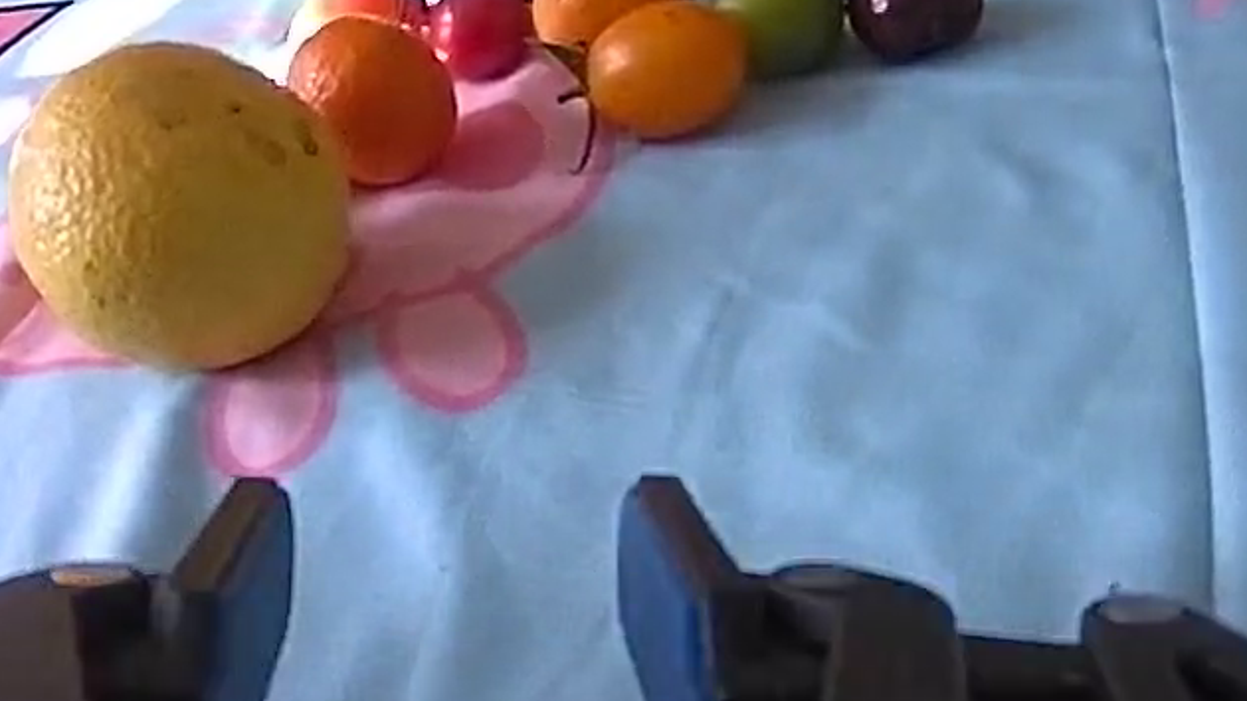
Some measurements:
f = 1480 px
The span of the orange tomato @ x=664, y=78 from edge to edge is 35 mm.
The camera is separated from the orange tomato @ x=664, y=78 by 310 mm.
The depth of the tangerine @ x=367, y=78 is 319 mm.
